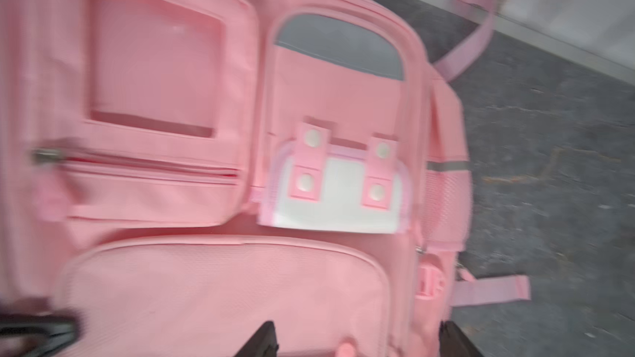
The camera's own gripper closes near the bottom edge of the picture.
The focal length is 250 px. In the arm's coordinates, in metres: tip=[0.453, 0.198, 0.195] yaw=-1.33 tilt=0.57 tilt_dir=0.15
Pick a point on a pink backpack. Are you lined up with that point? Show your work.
Pink backpack: pixel (225, 124)
Spot straight below the gripper: (349, 280)
Offset right in the image ≈ -0.088 m
Offset up in the image ≈ 0.104 m
Image right, in the arm's axes = (cos(yaw), sin(yaw)) = (cos(-1.33), sin(-1.33)) = (0.238, -0.971)
Image up, in the arm's axes = (-sin(yaw), cos(yaw)) = (0.971, 0.238)
Move = offset right × image right + offset up × image up = -0.088 × (0.238, -0.971) + 0.104 × (0.971, 0.238) = (0.080, 0.110) m
Target = tip + move = (0.453, 0.198) + (0.080, 0.110) = (0.533, 0.308) m
Distance to move = √(0.080² + 0.110²) = 0.136 m
Lined up (within 0.02 m)? 0.136 ≥ 0.02, so no
